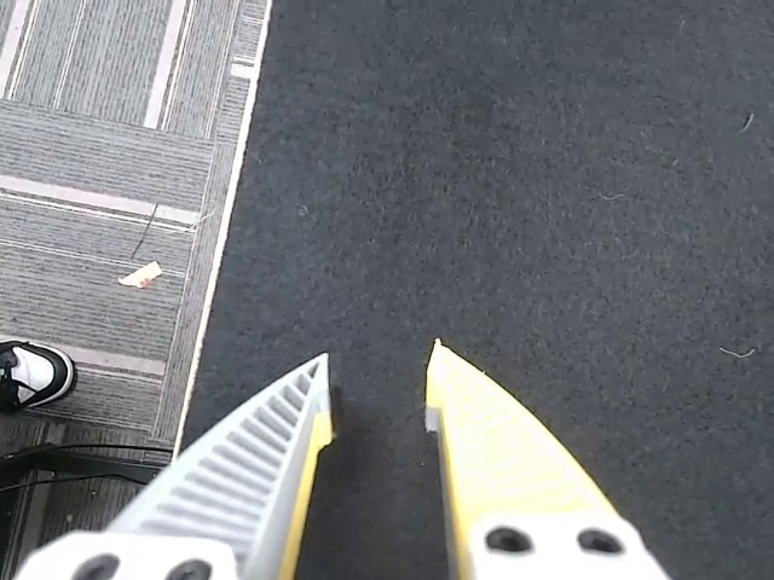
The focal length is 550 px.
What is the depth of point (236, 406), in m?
0.16
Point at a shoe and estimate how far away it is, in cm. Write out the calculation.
Position in the image: (30, 373)
Edges: (38, 343), (38, 406)
Size in pixels = 406 - 343 = 63 px
Real size ≈ 9.2 cm
Distance from the camera = focal length × real size / size in pixels = 550 × 9.2 / 63 = 80.3 cm
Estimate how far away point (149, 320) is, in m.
0.89
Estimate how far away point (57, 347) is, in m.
0.87
